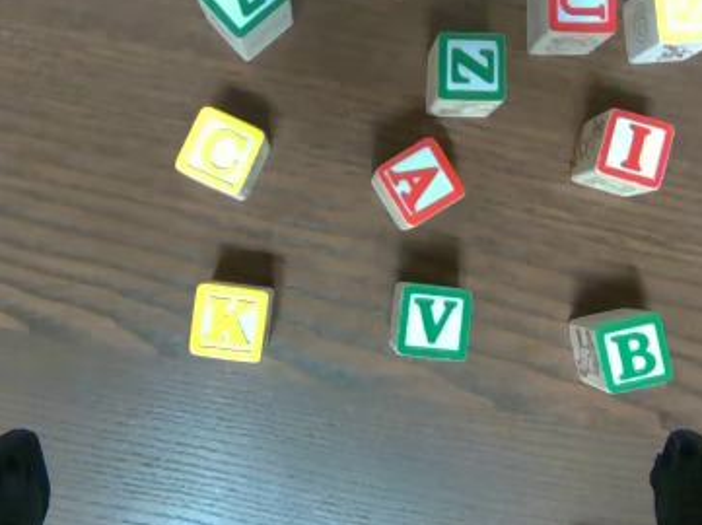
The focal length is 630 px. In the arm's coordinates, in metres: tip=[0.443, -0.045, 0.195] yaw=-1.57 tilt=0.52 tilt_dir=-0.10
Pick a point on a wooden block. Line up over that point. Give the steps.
Wooden block: pixel (623, 150)
Going straight down, the gripper lands at: (317, 344)
Gap right in the picture ≈ 0.130 m
Gap up in the picture ≈ 0.087 m
Picture right, in the arm's axes = (cos(yaw), sin(yaw)) = (cos(-1.57), sin(-1.57)) = (0.001, -1.000)
Picture up, in the arm's axes = (-sin(yaw), cos(yaw)) = (1.000, 0.001)
Move = gap right * picture right + gap up * picture up = 0.130 * (0.001, -1.000) + 0.087 * (1.000, 0.001) = (0.087, -0.130) m
New position = tip + move = (0.443, -0.045) + (0.087, -0.130) = (0.530, -0.175) m
Length of the move = sqrt(0.087^2 + (-0.130)^2) = 0.156 m
Lined up before the move (within 0.02 m)? 0.156 >= 0.02, so no
